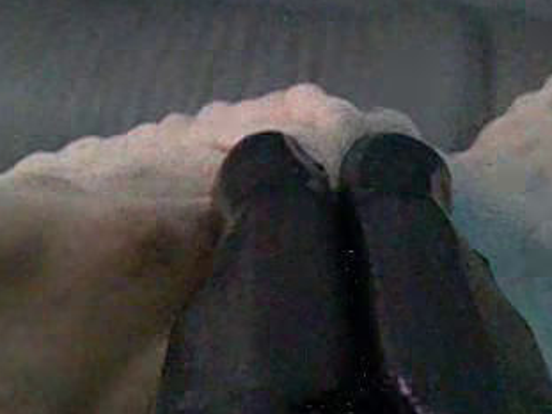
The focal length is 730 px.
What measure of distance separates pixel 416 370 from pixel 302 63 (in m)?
0.553

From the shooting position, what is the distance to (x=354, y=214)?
82 mm

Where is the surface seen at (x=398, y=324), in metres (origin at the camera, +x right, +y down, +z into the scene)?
(0.010, 0.010, 0.063)

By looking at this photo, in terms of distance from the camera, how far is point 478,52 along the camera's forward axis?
0.627m

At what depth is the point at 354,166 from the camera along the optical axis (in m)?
0.093

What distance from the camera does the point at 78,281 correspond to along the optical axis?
3.22 inches

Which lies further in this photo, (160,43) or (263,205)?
(160,43)

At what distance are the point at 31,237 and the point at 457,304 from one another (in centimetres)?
4.4

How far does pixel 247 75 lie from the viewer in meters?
0.584

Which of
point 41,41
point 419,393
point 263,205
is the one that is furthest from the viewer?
point 41,41

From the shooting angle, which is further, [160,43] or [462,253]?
[160,43]

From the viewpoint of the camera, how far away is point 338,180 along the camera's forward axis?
98 mm

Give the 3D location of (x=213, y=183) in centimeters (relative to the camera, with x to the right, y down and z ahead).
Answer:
(-0.8, -0.3, 9.9)

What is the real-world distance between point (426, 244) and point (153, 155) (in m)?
0.060

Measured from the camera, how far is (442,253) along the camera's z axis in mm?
71

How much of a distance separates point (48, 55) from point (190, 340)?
1.890 feet

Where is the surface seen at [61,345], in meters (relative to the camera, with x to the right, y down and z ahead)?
(-0.023, 0.015, 0.080)

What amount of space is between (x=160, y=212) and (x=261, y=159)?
1.4cm

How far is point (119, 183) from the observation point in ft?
0.350

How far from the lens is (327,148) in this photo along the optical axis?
4.33 inches

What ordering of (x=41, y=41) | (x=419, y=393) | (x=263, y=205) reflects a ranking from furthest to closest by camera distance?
(x=41, y=41)
(x=263, y=205)
(x=419, y=393)

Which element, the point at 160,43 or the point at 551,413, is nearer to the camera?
the point at 551,413
